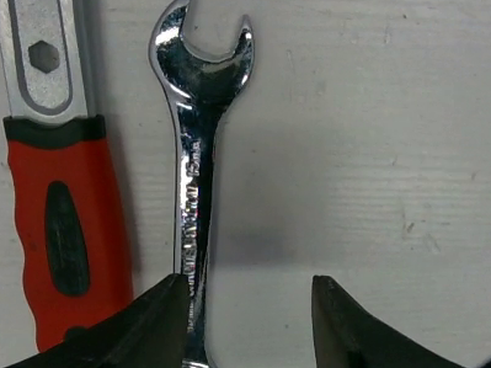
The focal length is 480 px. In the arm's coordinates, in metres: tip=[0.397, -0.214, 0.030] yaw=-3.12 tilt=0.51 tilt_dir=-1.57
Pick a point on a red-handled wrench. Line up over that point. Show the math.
Red-handled wrench: at (69, 227)
Where the gripper would land: (250, 251)
Gap right in the picture ≈ -0.057 m
Gap up in the picture ≈ 0.016 m
Picture right, in the arm's axes = (cos(yaw), sin(yaw)) = (cos(-3.12), sin(-3.12)) = (-1.000, -0.022)
Picture up, in the arm's axes = (-sin(yaw), cos(yaw)) = (0.022, -1.000)
Move = gap right × picture right + gap up × picture up = -0.057 × (-1.000, -0.022) + 0.016 × (0.022, -1.000) = (0.057, -0.015) m
Goal = tip + move = (0.397, -0.214) + (0.057, -0.015) = (0.454, -0.229) m
Distance to move = √(0.057² + (-0.015)²) = 0.059 m
Lined up to begin with (within 0.02 m)? 0.059 ≥ 0.02, so no
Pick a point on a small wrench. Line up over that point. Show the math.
Small wrench: at (197, 176)
Where the gripper would land: (250, 251)
Gap right in the picture ≈ -0.016 m
Gap up in the picture ≈ 0.029 m
Picture right, in the arm's axes = (cos(yaw), sin(yaw)) = (cos(-3.12), sin(-3.12)) = (-1.000, -0.022)
Picture up, in the arm's axes = (-sin(yaw), cos(yaw)) = (0.022, -1.000)
Move = gap right × picture right + gap up × picture up = -0.016 × (-1.000, -0.022) + 0.029 × (0.022, -1.000) = (0.017, -0.029) m
Goal = tip + move = (0.397, -0.214) + (0.017, -0.029) = (0.414, -0.243) m
Distance to move = √(0.017² + (-0.029)²) = 0.034 m
Lined up to begin with (within 0.02 m)? 0.034 ≥ 0.02, so no
